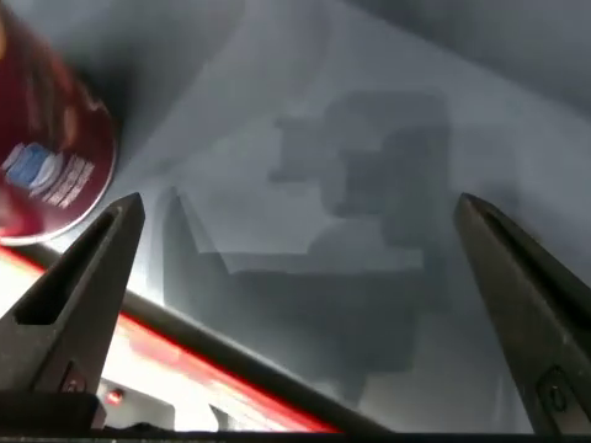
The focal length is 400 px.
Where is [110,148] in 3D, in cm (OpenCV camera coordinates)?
(-6.7, -2.6, 14.0)

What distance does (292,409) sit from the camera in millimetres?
139

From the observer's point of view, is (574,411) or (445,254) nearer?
(574,411)

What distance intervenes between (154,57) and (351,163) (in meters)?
0.084

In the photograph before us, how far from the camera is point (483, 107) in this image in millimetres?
156

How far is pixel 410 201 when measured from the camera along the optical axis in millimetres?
148

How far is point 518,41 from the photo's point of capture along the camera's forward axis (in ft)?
0.530

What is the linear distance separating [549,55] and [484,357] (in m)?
0.117

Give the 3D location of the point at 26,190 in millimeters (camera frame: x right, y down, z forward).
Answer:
(-76, -9, 109)

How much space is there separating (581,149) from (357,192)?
0.282ft

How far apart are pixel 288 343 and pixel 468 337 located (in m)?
0.061

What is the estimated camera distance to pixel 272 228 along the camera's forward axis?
0.142 m

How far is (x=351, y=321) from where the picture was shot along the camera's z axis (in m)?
0.140

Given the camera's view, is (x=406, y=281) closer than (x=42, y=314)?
No

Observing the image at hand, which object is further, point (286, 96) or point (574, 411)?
point (286, 96)

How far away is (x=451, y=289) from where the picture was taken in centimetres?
14.4

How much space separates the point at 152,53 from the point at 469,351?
0.157 meters

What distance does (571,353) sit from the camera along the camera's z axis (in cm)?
7.6

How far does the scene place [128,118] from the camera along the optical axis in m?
0.144

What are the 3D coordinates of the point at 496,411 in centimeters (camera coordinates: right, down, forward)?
(6.7, 6.3, 13.8)

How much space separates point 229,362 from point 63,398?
8.1 centimetres
